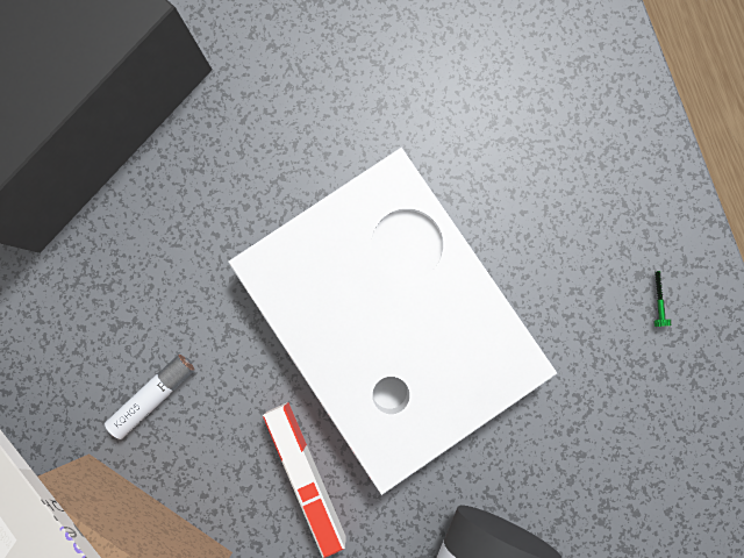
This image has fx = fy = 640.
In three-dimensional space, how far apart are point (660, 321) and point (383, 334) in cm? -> approx. 12.7 cm
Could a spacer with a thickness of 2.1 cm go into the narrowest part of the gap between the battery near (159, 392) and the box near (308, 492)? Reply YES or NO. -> YES
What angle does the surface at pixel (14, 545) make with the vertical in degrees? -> approx. 62 deg
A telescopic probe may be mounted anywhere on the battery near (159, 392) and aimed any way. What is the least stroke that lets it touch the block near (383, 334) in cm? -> approx. 4.1 cm
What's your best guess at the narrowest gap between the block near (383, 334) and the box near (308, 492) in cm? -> approx. 1.5 cm
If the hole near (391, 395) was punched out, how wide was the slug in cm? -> approx. 1.6 cm
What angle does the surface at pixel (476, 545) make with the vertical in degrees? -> approx. 48 deg
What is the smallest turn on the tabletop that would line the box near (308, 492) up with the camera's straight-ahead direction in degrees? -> approx. 27 deg
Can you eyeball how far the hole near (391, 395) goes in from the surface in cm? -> approx. 2.0 cm
